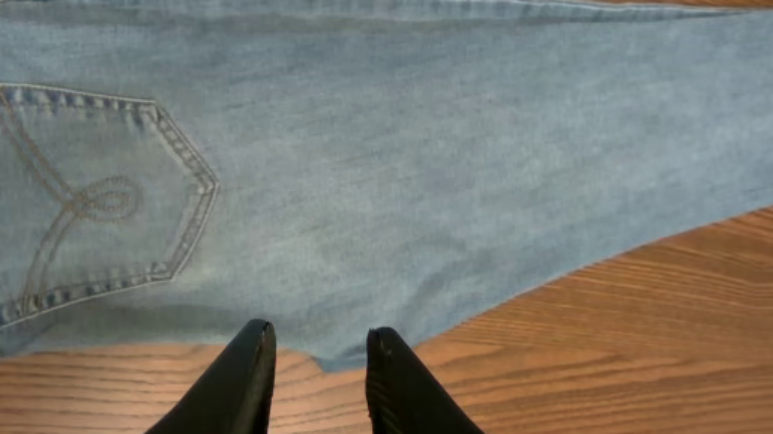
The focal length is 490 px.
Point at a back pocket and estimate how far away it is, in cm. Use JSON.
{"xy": [68, 180], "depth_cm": 29.1}
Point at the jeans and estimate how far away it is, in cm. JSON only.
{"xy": [177, 149], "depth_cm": 30.6}
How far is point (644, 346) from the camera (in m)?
0.401
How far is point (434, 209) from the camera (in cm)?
34.9
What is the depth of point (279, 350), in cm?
32.8
